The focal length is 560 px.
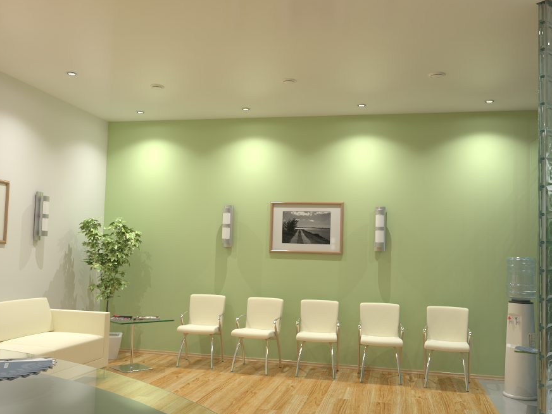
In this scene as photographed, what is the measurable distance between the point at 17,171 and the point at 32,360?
5.36 metres

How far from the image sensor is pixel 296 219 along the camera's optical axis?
760 centimetres

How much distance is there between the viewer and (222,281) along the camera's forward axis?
7.75m

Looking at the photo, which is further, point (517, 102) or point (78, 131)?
point (78, 131)

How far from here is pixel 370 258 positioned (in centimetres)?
735

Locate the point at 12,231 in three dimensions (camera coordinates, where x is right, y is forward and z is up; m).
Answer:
(-2.97, 6.28, -0.27)

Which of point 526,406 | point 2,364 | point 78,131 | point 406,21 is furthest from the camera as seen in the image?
point 78,131

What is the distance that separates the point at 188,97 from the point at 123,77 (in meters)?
0.94

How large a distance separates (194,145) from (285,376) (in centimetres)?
346

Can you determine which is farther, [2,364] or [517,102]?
[517,102]

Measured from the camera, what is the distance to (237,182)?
7829 millimetres

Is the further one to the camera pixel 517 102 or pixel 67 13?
pixel 517 102

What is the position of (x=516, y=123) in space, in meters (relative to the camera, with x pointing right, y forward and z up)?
(3.02, 7.11, 1.04)

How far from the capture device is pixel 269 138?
25.5 ft

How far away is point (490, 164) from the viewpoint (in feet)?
23.4

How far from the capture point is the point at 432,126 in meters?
7.33

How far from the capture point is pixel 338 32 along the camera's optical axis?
4.81 metres

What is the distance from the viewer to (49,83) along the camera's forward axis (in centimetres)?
650

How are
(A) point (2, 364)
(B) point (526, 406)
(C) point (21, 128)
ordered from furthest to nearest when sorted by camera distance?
1. (C) point (21, 128)
2. (B) point (526, 406)
3. (A) point (2, 364)

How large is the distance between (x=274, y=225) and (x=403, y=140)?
6.70 ft

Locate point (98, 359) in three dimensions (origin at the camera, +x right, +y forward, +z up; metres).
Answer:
(-1.95, 6.10, -1.67)

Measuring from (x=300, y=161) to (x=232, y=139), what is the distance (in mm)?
1022

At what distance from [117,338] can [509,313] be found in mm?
4815
